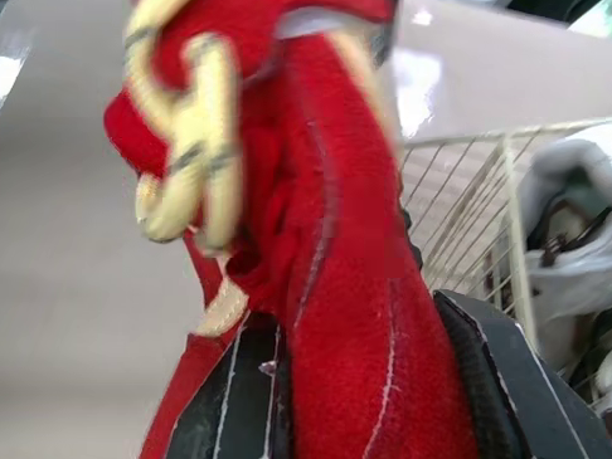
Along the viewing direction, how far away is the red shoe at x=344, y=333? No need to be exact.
3 inches
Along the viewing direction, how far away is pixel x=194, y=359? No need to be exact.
3 inches
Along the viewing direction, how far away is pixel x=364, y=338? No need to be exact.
3 inches
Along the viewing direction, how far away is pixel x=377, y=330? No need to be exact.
3 inches
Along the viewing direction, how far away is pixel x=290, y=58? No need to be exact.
3 inches
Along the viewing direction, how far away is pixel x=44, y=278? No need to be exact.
11 inches
